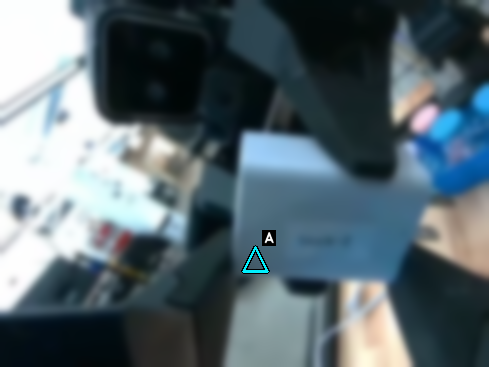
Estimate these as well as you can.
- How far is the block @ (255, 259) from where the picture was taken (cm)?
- about 8.7 centimetres
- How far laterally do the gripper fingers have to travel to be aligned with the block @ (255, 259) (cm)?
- left 1.9 centimetres
